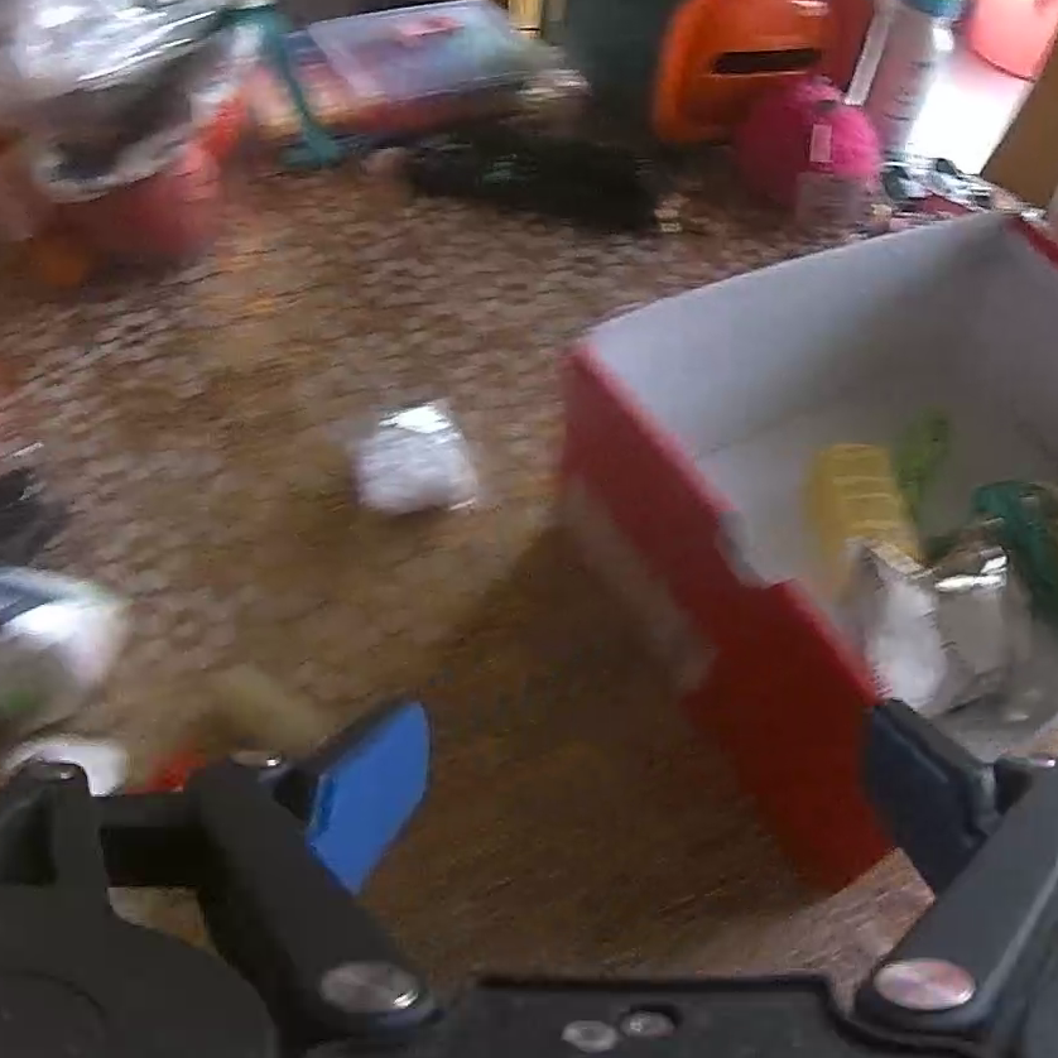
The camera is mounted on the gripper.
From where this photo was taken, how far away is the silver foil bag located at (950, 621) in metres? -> Roughly 0.360 meters.
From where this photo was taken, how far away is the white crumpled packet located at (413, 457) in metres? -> Roughly 0.403 meters.
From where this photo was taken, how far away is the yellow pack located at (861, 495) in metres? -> Roughly 0.418 meters.
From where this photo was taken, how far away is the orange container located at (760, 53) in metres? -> Roughly 0.583 meters.
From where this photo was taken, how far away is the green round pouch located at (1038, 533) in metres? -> Roughly 0.412 meters.
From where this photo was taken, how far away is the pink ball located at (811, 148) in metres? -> Roughly 0.566 meters.
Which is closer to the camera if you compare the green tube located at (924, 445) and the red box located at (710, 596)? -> The red box is closer.
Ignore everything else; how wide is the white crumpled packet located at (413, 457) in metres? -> 0.054 meters wide.
